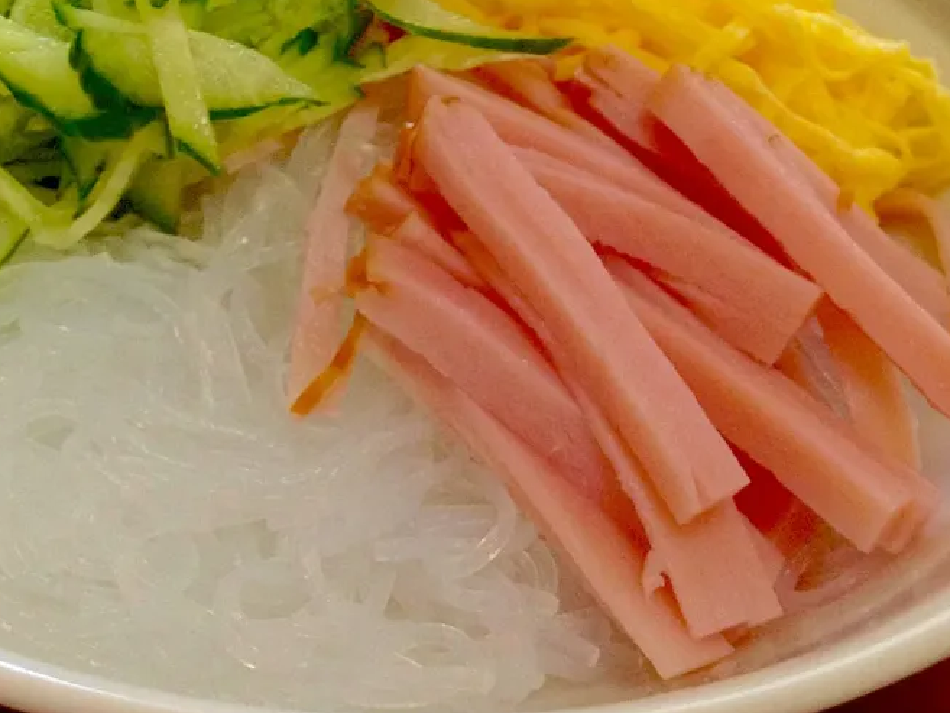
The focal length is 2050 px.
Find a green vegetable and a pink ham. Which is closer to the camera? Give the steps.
Green vegetable: at (78, 65), depth ≈ 27.7 cm
Pink ham: at (579, 308), depth ≈ 24.7 cm
Compare the depths: 24.7 < 27.7
Closer to the camera: pink ham
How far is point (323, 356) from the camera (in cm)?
26.5
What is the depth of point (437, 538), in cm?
25.3
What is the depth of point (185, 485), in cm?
25.9
